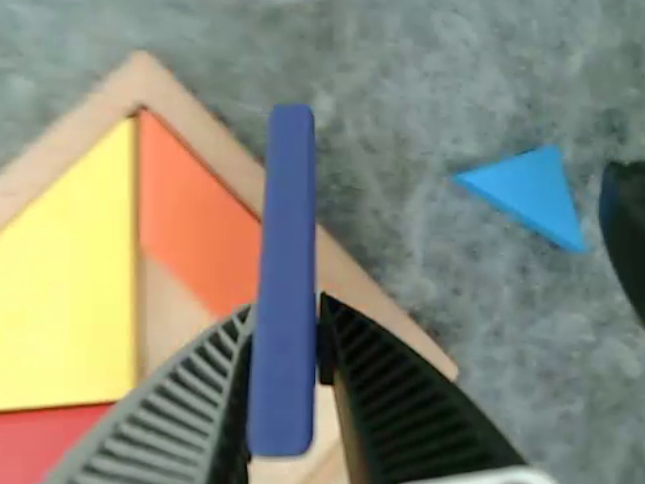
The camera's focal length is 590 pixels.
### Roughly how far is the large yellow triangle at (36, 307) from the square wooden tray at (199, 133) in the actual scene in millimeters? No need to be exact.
56 millimetres.

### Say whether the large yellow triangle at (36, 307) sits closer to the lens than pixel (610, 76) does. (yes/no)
Yes.

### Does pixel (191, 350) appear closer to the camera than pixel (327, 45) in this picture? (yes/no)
Yes.

